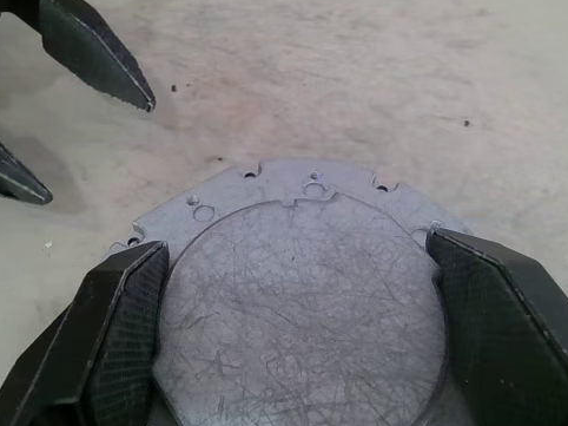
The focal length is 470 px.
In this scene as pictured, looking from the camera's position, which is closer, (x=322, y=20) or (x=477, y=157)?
(x=477, y=157)

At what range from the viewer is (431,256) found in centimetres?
10.2

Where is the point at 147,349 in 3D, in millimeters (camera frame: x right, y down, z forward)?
(-25, 25, 83)

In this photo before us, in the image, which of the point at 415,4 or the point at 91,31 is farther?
the point at 415,4

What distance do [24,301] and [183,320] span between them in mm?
70

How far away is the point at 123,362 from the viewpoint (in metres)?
0.069

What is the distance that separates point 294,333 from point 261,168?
0.045 meters

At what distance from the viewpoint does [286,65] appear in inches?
8.26

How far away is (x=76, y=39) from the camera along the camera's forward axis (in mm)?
165

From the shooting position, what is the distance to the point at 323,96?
0.653 ft

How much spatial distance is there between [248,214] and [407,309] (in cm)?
3.9

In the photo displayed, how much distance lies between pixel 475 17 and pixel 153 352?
233 mm

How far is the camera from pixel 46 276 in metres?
0.136

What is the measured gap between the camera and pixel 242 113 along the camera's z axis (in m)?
0.189

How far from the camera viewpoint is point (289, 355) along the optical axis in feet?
0.280

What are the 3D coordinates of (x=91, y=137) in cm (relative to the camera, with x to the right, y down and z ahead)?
(-7.3, -2.9, 17.2)

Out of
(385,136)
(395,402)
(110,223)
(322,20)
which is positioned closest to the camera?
(395,402)

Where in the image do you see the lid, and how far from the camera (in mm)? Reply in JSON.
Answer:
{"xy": [308, 328], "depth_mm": 89}
